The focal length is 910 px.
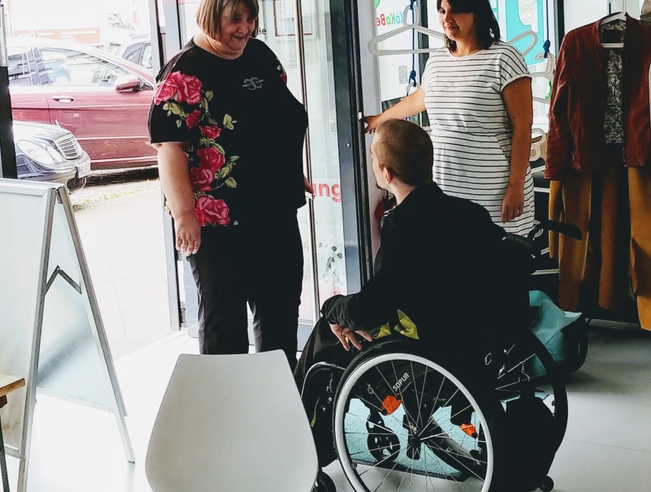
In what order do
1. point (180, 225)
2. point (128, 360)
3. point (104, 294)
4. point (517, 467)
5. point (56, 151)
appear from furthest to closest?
point (56, 151), point (104, 294), point (128, 360), point (180, 225), point (517, 467)

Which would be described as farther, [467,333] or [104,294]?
[104,294]

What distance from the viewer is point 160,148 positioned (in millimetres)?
2553

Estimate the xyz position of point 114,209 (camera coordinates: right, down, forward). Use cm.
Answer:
(-179, -31, 770)

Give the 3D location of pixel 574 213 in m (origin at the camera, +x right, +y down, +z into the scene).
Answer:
(0.94, -0.12, 3.44)

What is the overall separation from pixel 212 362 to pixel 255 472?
23cm

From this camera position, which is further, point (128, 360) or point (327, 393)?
point (128, 360)

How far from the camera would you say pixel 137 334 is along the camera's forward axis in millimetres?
4606

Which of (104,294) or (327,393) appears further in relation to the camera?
(104,294)

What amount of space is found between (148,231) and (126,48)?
6.66 feet

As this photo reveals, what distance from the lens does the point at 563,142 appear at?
3346 millimetres

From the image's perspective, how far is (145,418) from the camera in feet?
10.2

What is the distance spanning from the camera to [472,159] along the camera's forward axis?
9.62ft

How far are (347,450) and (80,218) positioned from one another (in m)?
5.67

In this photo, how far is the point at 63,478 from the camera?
2.71 metres

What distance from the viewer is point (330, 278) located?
3.68m

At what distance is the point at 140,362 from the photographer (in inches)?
144

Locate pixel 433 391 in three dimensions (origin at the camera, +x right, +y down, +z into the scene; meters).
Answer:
(0.26, 0.35, 2.23)

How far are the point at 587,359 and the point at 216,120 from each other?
173 cm

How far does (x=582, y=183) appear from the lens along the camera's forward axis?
11.2ft

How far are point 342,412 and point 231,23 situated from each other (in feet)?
3.63

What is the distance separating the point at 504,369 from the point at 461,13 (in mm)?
1129

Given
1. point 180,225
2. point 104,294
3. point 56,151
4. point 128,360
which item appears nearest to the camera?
point 180,225
